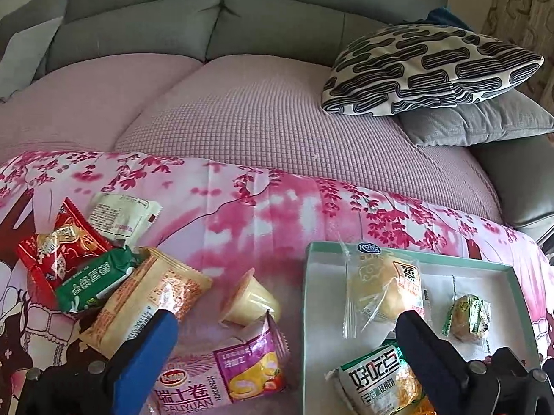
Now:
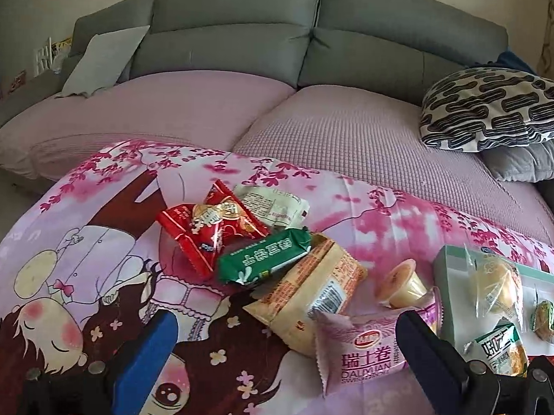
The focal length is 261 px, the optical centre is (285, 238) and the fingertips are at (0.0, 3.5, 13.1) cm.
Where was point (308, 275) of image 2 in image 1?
[125, 302]
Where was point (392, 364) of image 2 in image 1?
[214, 400]
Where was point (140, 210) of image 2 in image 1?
[16, 237]
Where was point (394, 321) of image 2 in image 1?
[205, 358]
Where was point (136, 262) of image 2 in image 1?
[13, 293]
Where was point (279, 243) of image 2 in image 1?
[100, 269]
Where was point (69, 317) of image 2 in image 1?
out of view
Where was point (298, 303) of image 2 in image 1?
[115, 333]
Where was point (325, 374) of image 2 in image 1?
[149, 405]
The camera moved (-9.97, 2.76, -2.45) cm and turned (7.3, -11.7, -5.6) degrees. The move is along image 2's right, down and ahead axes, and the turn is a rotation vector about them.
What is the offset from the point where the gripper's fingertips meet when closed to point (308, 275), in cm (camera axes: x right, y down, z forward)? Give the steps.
In image 1: (125, 302)
Lens distortion: too large to triangulate
Depth ≈ 18.9 cm
Right of the camera = (x - centre x) × depth / focal length = (308 - 285) × 18.9 / 261 = 1.7 cm
Down from the camera = (y - centre y) × depth / focal length = (275 - 238) × 18.9 / 261 = 2.7 cm
Offset = (right, down, depth) - fingertips = (1.7, 2.7, 18.9) - (0.0, 3.5, 13.1) = (1.7, -0.8, 5.8) cm
Between the fingers? no
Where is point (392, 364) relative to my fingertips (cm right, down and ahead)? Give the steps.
In image 1: (214, 400)
Lens distortion: too large to triangulate
Depth ≈ 15.0 cm
Right of the camera ≈ 7.3 cm
Down from the camera ≈ 8.4 cm
Offset = (right, down, depth) - fingertips = (7.3, 8.4, 15.0) - (0.0, 3.5, 13.1) = (7.3, 4.9, 1.9) cm
Between the fingers? no
